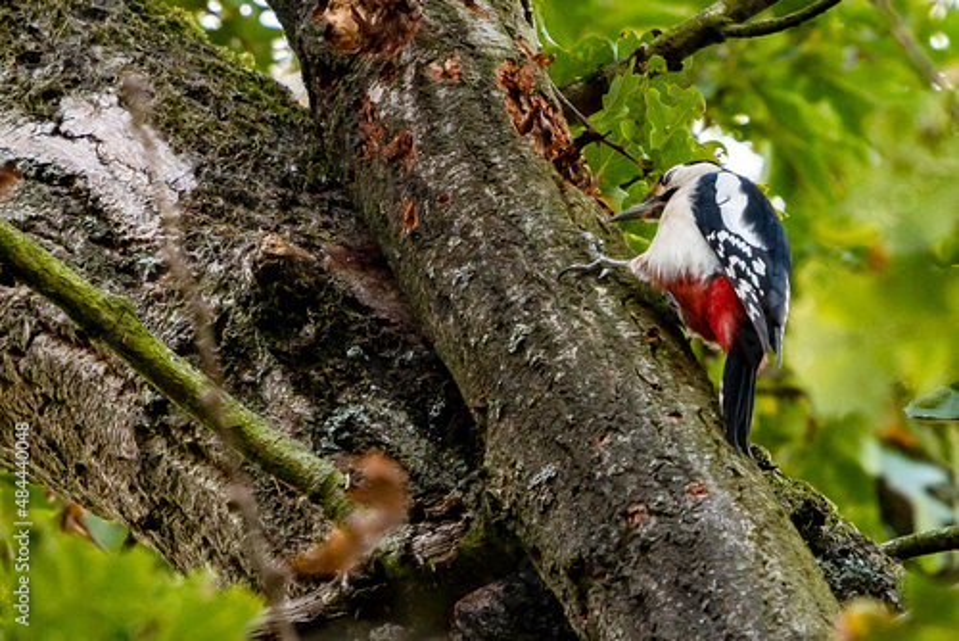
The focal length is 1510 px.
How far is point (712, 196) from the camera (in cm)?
107.3
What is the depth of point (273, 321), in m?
0.821
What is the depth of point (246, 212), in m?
0.885
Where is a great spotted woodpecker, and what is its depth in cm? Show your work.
Position in the image: (720, 271)
Endpoints: (685, 167), (750, 455)
Apparent size = sqrt((750 - 685)^2 + (455 - 167)^2) = 295 px
Real size ≈ 19.5 cm
Depth = focal length * real size / apparent size = 1510 * 19.5 / 295 = 99.8 cm
